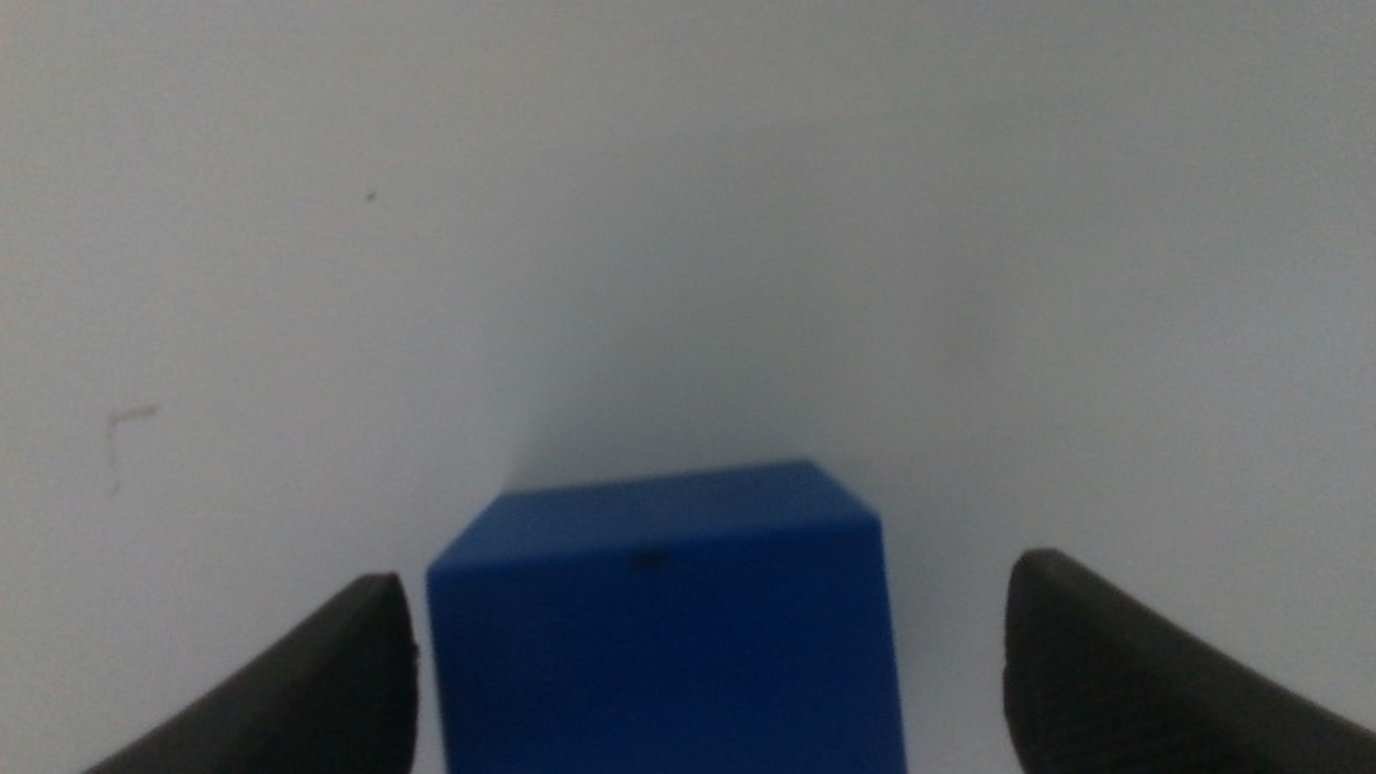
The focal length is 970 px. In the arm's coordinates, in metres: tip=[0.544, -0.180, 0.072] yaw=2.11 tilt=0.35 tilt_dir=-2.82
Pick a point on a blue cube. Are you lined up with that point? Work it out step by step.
Blue cube: pixel (661, 620)
Spot straight below the gripper: (718, 638)
Error right in the image: about -0.007 m
Error up in the image: about 0.003 m
Image right, in the arm's axes = (cos(yaw), sin(yaw)) = (cos(2.11), sin(2.11)) = (-0.513, 0.858)
Image up, in the arm's axes = (-sin(yaw), cos(yaw)) = (-0.858, -0.513)
Move = error right * image right + error up * image up = -0.007 * (-0.513, 0.858) + 0.003 * (-0.858, -0.513) = (0.001, -0.008) m
Target = tip + move = (0.544, -0.180) + (0.001, -0.008) = (0.545, -0.188) m
Distance to move = sqrt(0.001^2 + (-0.008)^2) = 0.008 m
Lined up (within 0.02 m)? 0.008 < 0.02, so yes
